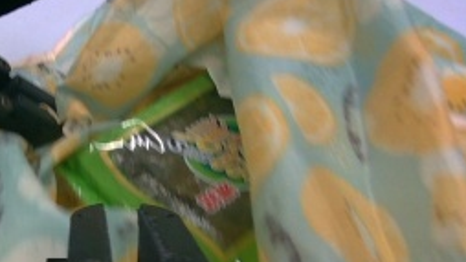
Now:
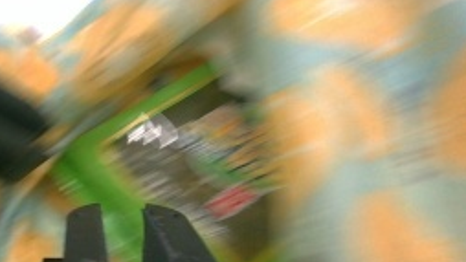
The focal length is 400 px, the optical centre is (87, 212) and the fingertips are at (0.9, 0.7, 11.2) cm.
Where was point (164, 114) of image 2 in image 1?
[162, 122]
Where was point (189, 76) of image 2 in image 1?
[182, 89]
